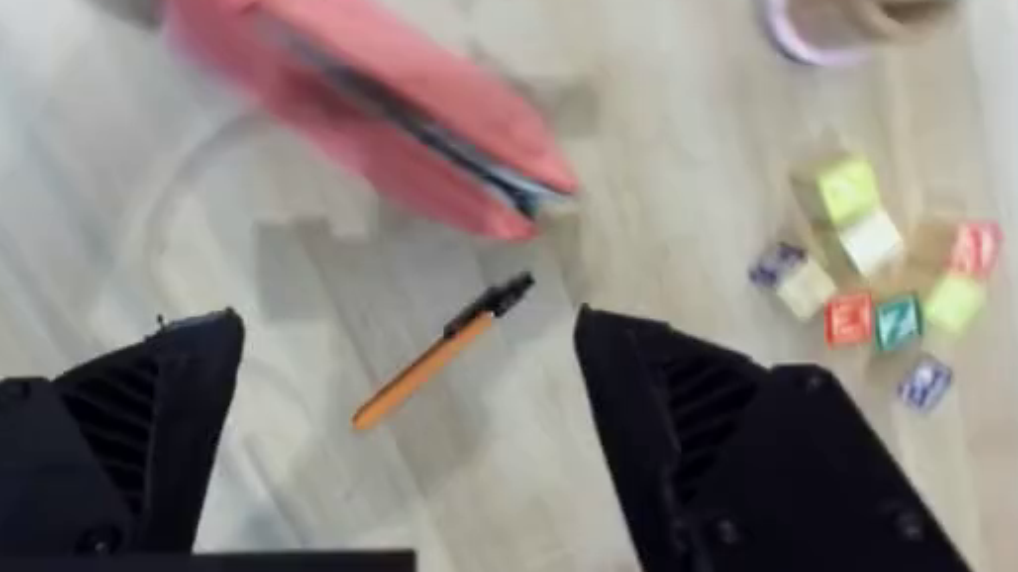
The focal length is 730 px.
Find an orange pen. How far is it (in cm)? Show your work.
Pixel: (436, 353)
Edges: (354, 427), (527, 273)
Size in the image = √((527 − 354)² + (427 − 273)²) = 232 px
Physical size ≈ 14.5 cm
Depth = focal length × physical size ÷ size in the image = 730 × 14.5 ÷ 232 = 45.6 cm
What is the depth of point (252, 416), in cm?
45.6
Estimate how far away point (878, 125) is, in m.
0.44
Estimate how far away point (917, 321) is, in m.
0.44
